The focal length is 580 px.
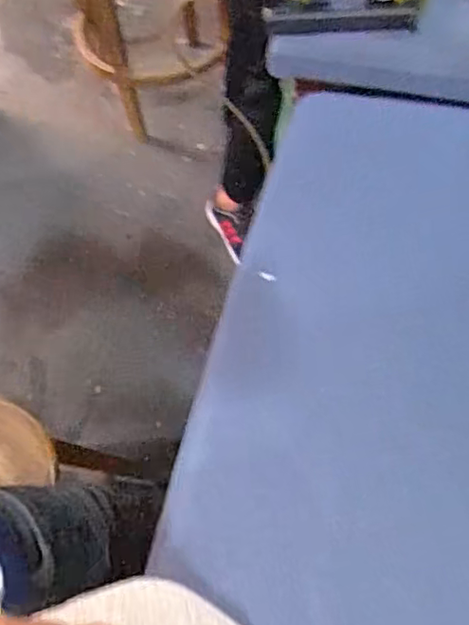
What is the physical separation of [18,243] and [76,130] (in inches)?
16.43

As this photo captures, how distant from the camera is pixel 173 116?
5.270 ft

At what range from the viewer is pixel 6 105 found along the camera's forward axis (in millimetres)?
1914

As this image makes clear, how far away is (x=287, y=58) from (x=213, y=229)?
83.0cm

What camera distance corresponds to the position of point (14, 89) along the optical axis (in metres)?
1.87

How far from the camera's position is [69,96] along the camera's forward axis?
69.74 inches

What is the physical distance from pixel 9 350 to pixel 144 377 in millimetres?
342

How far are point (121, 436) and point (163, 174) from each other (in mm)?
725

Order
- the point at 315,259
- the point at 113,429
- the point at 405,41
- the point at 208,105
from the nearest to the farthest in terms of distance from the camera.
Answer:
the point at 315,259, the point at 405,41, the point at 113,429, the point at 208,105

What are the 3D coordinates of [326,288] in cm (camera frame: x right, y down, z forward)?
(9.0, -2.4, 56.8)

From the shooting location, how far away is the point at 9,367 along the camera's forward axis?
140.2 centimetres

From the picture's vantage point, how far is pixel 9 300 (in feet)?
4.99

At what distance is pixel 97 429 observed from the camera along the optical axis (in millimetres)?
1293

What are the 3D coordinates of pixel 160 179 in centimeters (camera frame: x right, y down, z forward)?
(-20.5, -37.0, 160.9)

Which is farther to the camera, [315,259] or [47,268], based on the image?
[47,268]

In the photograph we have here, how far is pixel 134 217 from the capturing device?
1.59 metres

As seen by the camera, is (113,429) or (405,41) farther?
(113,429)

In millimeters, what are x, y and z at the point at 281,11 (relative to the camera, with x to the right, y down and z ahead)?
(56, -358, 666)

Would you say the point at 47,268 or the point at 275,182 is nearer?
the point at 275,182

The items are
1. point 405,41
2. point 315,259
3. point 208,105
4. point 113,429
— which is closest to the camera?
point 315,259

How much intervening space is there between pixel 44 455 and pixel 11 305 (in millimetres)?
784

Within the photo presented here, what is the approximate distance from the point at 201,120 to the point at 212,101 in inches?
2.40

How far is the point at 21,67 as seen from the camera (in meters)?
1.88
